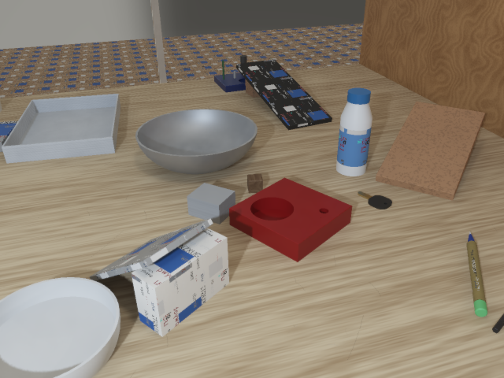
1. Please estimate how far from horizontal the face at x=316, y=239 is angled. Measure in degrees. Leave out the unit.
90
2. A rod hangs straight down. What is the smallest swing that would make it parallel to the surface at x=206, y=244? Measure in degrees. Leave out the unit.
90
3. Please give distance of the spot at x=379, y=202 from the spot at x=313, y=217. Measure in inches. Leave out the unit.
4.5
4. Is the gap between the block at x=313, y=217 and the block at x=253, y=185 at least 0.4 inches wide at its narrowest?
Yes.
